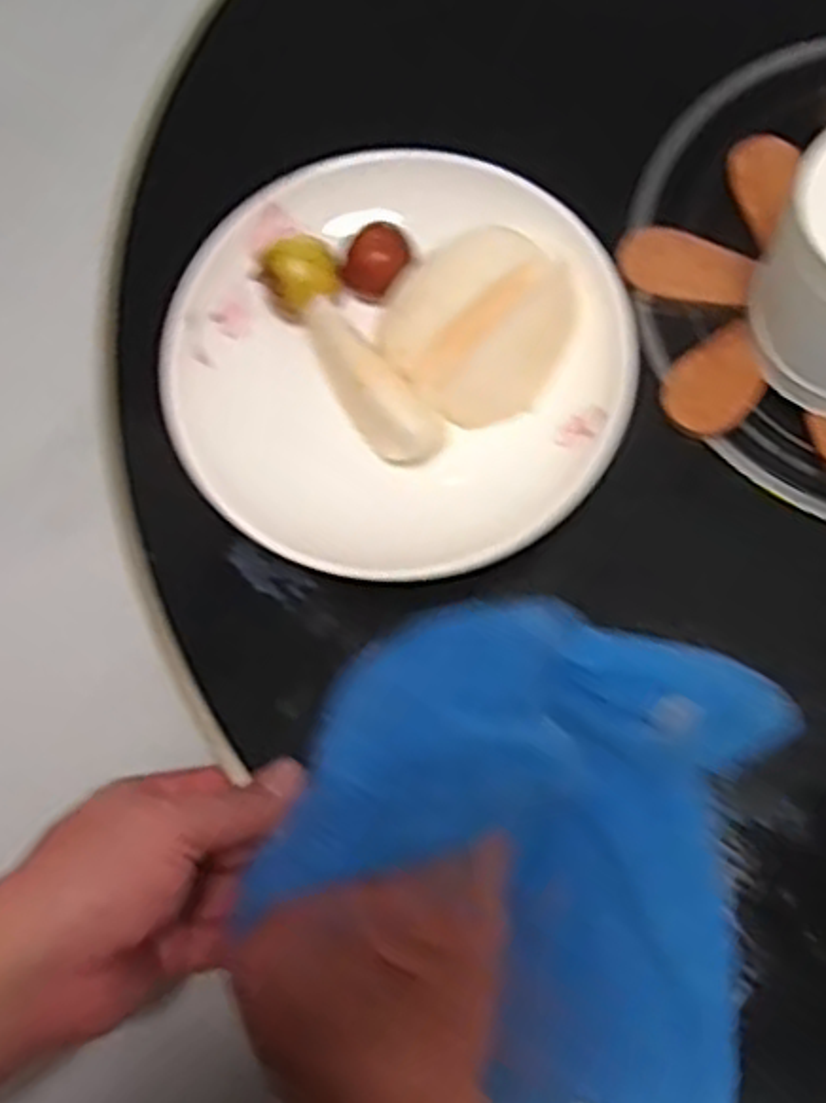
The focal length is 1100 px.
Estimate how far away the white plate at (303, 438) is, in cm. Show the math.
Opposite edges: (157, 366), (638, 366)
Physical span ~ 21.9 cm
Span in pixels = 638 - 157 = 481 px
Distance = focal length * physical span / span in pixels = 1100 * 21.9 / 481 = 50.1 cm
